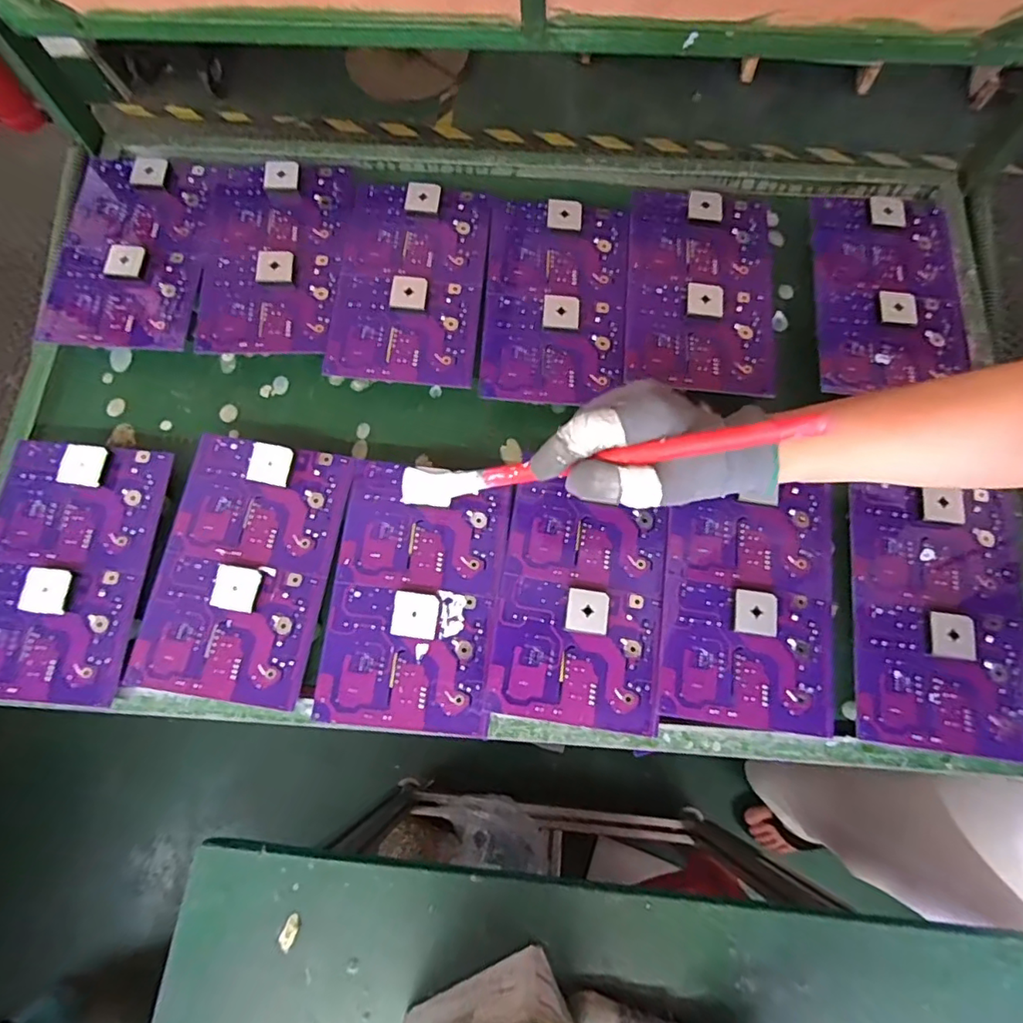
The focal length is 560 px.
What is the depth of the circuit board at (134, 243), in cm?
50.9
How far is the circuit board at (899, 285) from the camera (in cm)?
48.5
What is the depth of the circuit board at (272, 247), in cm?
50.5
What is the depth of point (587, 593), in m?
0.410
